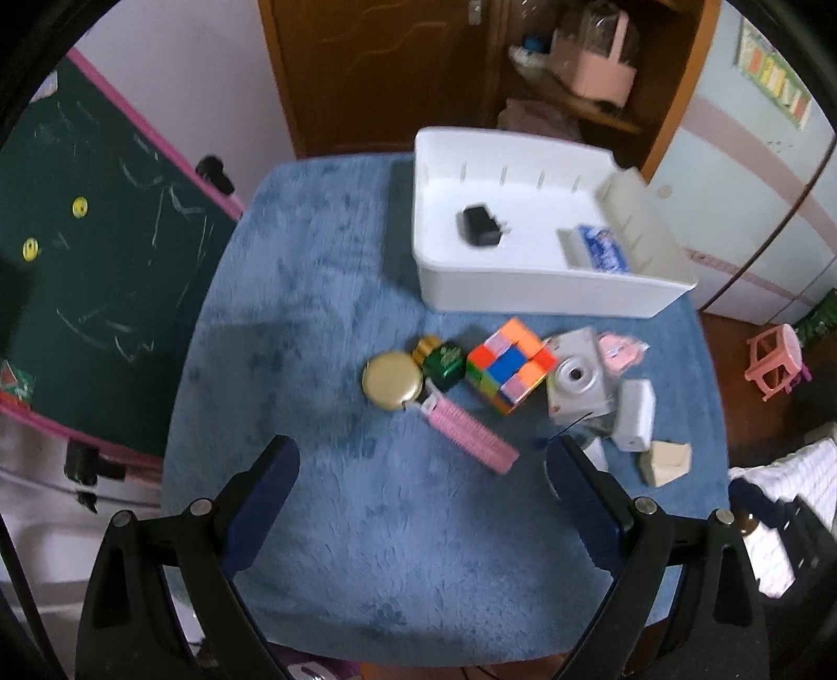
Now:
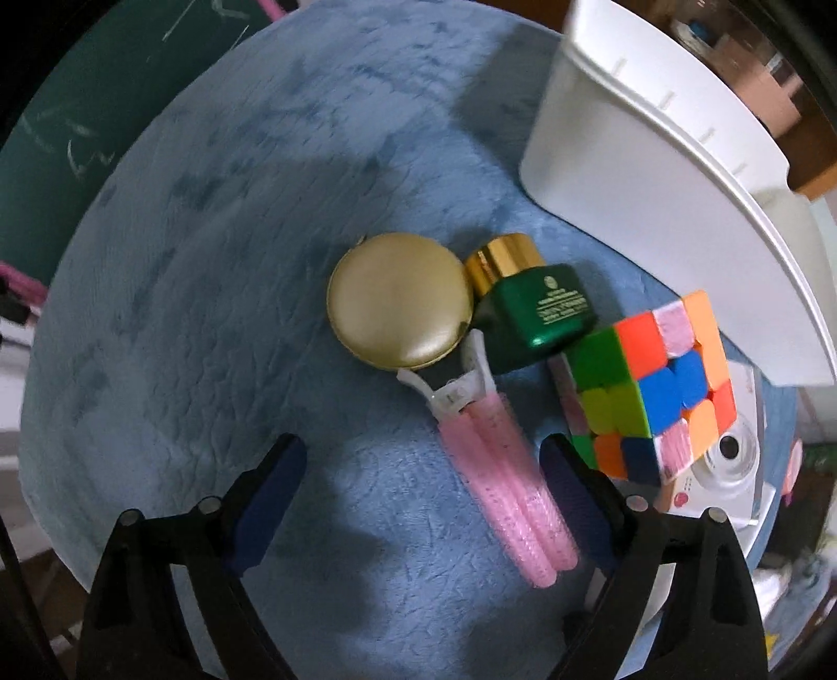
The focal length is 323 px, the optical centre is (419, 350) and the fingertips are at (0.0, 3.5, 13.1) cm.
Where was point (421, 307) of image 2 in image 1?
[402, 379]
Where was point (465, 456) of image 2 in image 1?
[443, 428]
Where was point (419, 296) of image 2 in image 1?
[399, 375]
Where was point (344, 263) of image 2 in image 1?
[365, 375]
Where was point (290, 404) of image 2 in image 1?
[364, 439]
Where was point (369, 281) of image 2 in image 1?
[378, 377]
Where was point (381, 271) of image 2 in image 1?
[381, 372]
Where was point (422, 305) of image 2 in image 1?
[403, 378]
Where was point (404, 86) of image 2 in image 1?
[348, 267]
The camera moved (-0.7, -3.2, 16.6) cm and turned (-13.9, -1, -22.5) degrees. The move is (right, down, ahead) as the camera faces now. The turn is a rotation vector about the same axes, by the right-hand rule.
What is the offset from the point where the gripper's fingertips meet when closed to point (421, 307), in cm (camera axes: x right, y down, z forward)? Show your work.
Same point in image 1: (402, 379)
Lens distortion: too large to triangulate
Estimated depth ~ 11.1 cm
Right of the camera = (x - centre x) * depth / focal length = (421 - 419) * 11.1 / 323 = 0.1 cm
Down from the camera = (y - centre y) * depth / focal length = (307 - 350) * 11.1 / 323 = -1.5 cm
From the fingertips = (right, down, depth) - fingertips = (0.1, -1.5, 11.1) - (0.0, 3.5, 13.1) = (0.1, -5.0, -2.0) cm
Is that point where the fingertips would close? no
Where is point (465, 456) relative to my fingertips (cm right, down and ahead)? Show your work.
Same point in image 1: (443, 428)
Lens distortion: small
With the camera's turn undone = (443, 428) rotated by (13.9, 1, 22.5) degrees = (432, 354)
Parallax in y = 354 - 456 = -102 px
Pixels from centre = 354 - 350 = 4 px
Depth = (focal length * move down - pixels from centre * move ahead) / parallax = (323 * (-3.2) - 4 * 16.6) / (-102) = (-1033.6 - 66.4) / (-102) = -1100 / (-102) = 10.8 cm
Right of the camera ~ 1.6 cm
Down from the camera ~ 3.7 cm
From the fingertips = (right, down, depth) - fingertips = (1.6, 3.7, 10.8) - (0.0, 3.5, 13.1) = (1.6, 0.2, -2.3) cm
Is that point where the fingertips would close? yes
